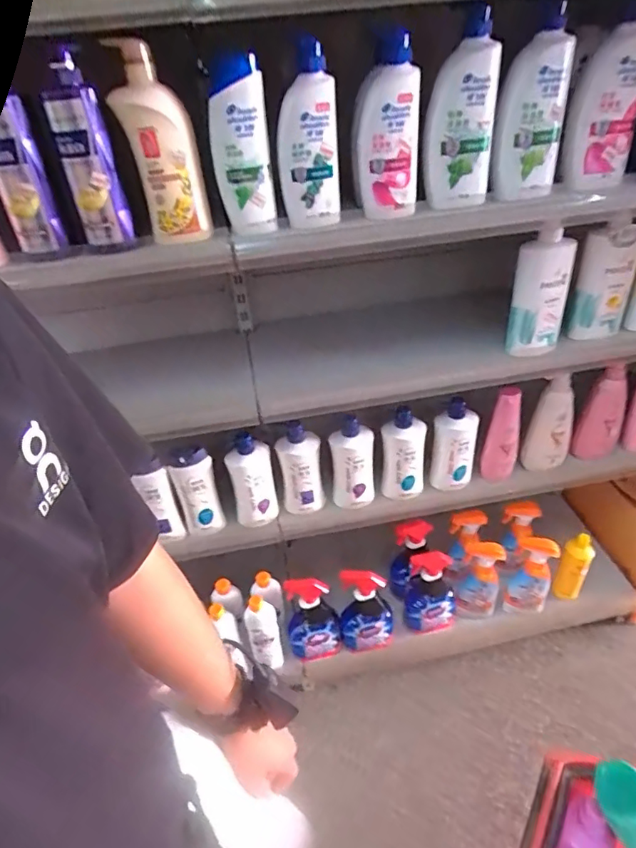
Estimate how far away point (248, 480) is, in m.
1.032
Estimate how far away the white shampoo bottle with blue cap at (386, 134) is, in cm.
70.3
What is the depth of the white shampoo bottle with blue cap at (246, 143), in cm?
68.0
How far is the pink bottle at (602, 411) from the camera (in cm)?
120.3
